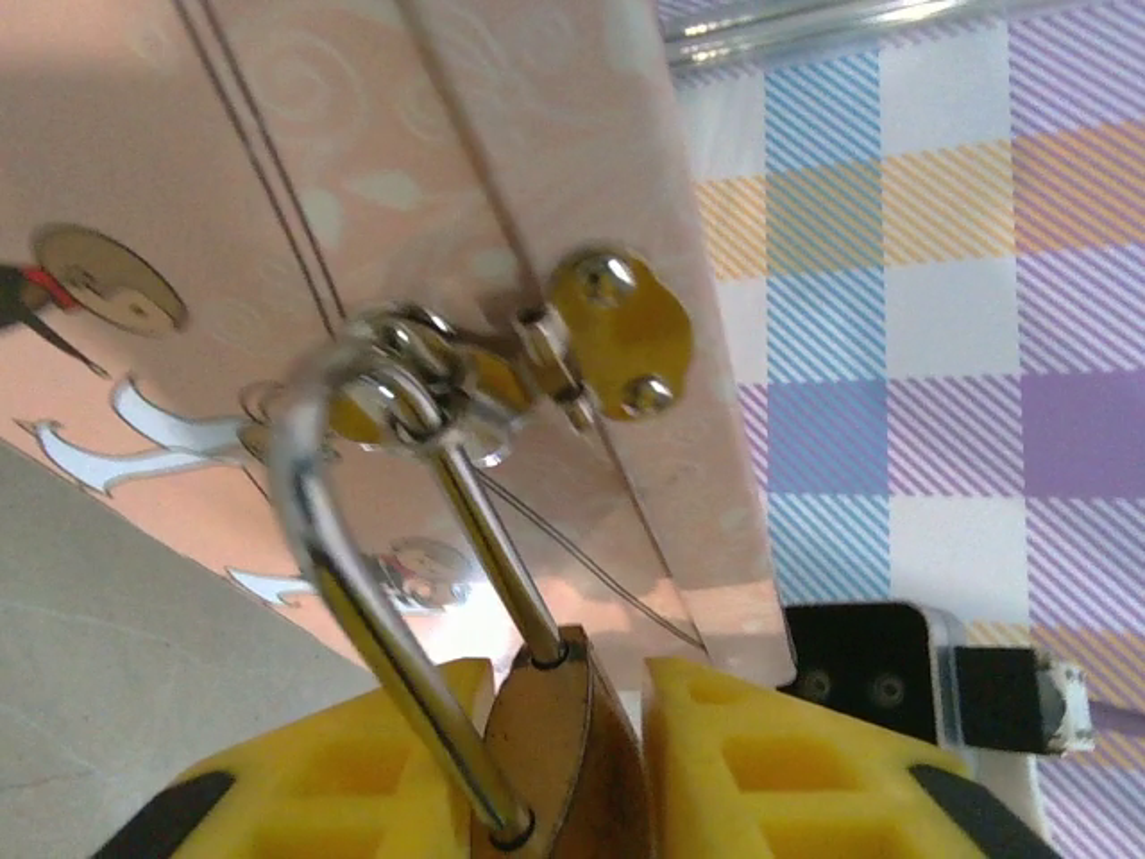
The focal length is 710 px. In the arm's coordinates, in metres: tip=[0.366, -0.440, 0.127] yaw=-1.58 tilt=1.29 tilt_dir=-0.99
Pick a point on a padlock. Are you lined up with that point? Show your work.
Padlock: pixel (564, 725)
Going straight down, the gripper lands at: (42, 650)
Offset right in the image ≈ -0.017 m (measured parallel to the ground, though from here the point appears right of the landing spot)
Offset up in the image ≈ 0.002 m
Image right, in the arm's axes = (cos(yaw), sin(yaw)) = (cos(-1.58), sin(-1.58)) = (-0.009, -1.000)
Image up, in the arm's axes = (-sin(yaw), cos(yaw)) = (1.000, -0.009)
Move = offset right · image right + offset up · image up = -0.017 · (-0.009, -1.000) + 0.002 · (1.000, -0.009) = (0.002, 0.017) m
Target = tip + move = (0.366, -0.440) + (0.002, 0.017) = (0.368, -0.423) m
Distance to move = √(0.002² + 0.017²) = 0.017 m
Lined up (within 0.02 m)? 0.017 < 0.02, so yes
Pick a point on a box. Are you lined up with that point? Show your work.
Box: pixel (449, 145)
Going straight down, the gripper lands at: (42, 650)
Offset right in the image ≈ -0.044 m (measured parallel to the ground, though from here the point appears right of the landing spot)
Offset up in the image ≈ 0.055 m
Image right, in the arm's axes = (cos(yaw), sin(yaw)) = (cos(-1.58), sin(-1.58)) = (-0.009, -1.000)
Image up, in the arm's axes = (-sin(yaw), cos(yaw)) = (1.000, -0.009)
Move = offset right · image right + offset up · image up = -0.044 · (-0.009, -1.000) + 0.055 · (1.000, -0.009) = (0.055, 0.044) m
Target = tip + move = (0.366, -0.440) + (0.055, 0.044) = (0.421, -0.396) m
Distance to move = √(0.055² + 0.044²) = 0.070 m
Lined up (within 0.02 m)? 0.070 ≥ 0.02, so no
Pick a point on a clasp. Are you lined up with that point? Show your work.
Clasp: pixel (609, 330)
Going straight down, the gripper lands at: (42, 650)
Offset right in the image ≈ -0.025 m (measured parallel to the ground, though from here the point appears right of the landing spot)
Offset up in the image ≈ 0.043 m
Image right, in the arm's axes = (cos(yaw), sin(yaw)) = (cos(-1.58), sin(-1.58)) = (-0.009, -1.000)
Image up, in the arm's axes = (-sin(yaw), cos(yaw)) = (1.000, -0.009)
Move = offset right · image right + offset up · image up = -0.025 · (-0.009, -1.000) + 0.043 · (1.000, -0.009) = (0.043, 0.025) m
Target = tip + move = (0.366, -0.440) + (0.043, 0.025) = (0.409, -0.415) m
Distance to move = √(0.043² + 0.025²) = 0.050 m
Lined up (within 0.02 m)? 0.050 ≥ 0.02, so no
